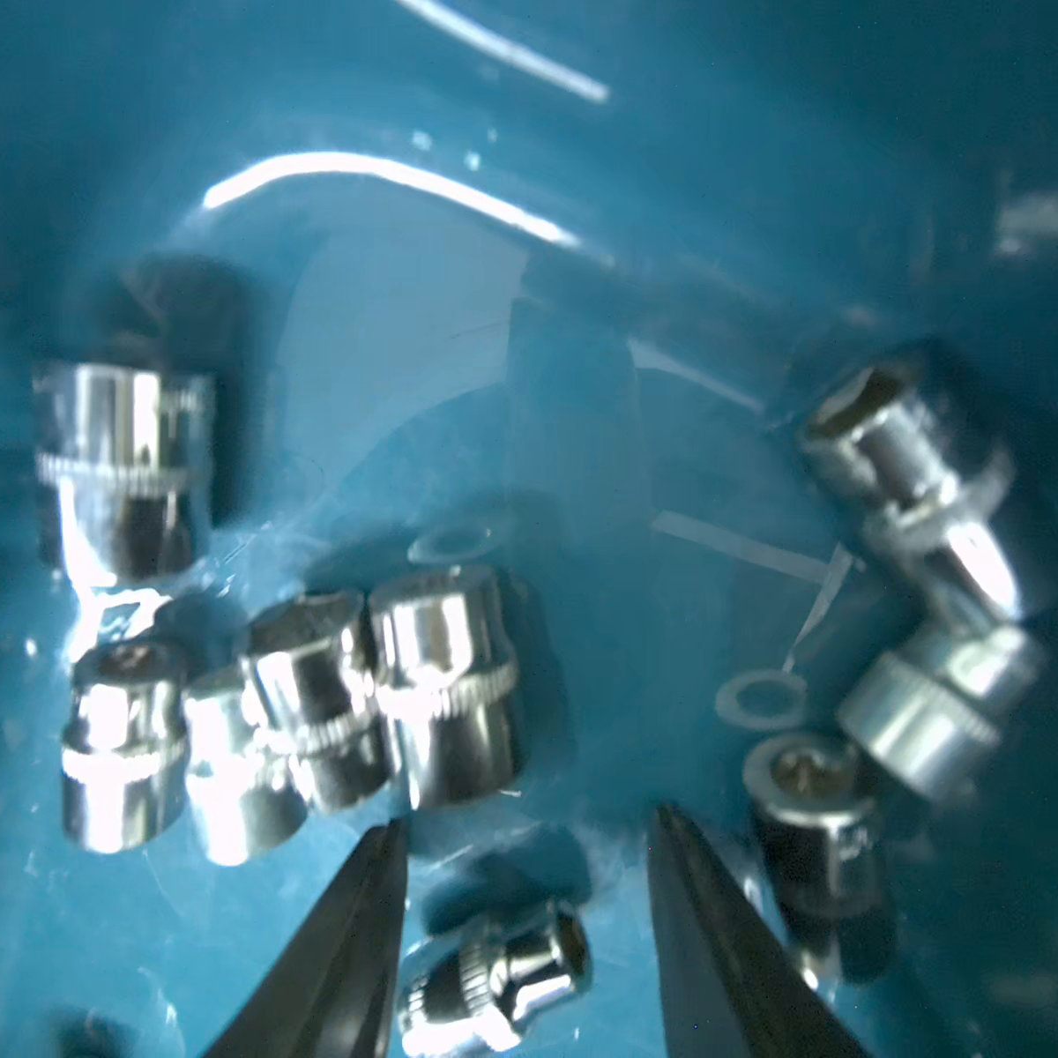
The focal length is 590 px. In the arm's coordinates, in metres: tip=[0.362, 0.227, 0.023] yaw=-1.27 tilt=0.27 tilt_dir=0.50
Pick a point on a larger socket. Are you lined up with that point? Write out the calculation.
Larger socket: pixel (121, 469)
Going straight down, the gripper lands at: (524, 839)
Offset right in the image ~ -0.047 m
Offset up in the image ~ 0.060 m
Image right, in the arm's axes = (cos(yaw), sin(yaw)) = (cos(-1.27), sin(-1.27)) = (0.296, -0.955)
Image up, in the arm's axes = (-sin(yaw), cos(yaw)) = (0.955, 0.296)
Move = offset right * image right + offset up * image up = -0.047 * (0.296, -0.955) + 0.060 * (0.955, 0.296) = (0.043, 0.063) m
Goal = tip + move = (0.362, 0.227) + (0.043, 0.063) = (0.405, 0.290) m
Distance to move = sqrt(0.043**2 + 0.063**2) = 0.076 m
Lined up (within 0.02 m)? 0.076 >= 0.02, so no
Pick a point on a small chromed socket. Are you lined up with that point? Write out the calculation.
Small chromed socket: pixel (500, 972)
Going straight down, the gripper lands at: (524, 839)
Offset right in the image ~ -0.003 m
Offset up in the image ~ -0.012 m
Image right, in the arm's axes = (cos(yaw), sin(yaw)) = (cos(-1.27), sin(-1.27)) = (0.296, -0.955)
Image up, in the arm's axes = (-sin(yaw), cos(yaw)) = (0.955, 0.296)
Move = offset right * image right + offset up * image up = -0.003 * (0.296, -0.955) + (-0.012) * (0.955, 0.296) = (-0.012, -0.001) m
Goal = tip + move = (0.362, 0.227) + (-0.012, -0.001) = (0.350, 0.226) m
Distance to move = sqrt((-0.012)**2 + (-0.001)**2) = 0.012 m
Lined up (within 0.02 m)? 0.012 < 0.02, so yes
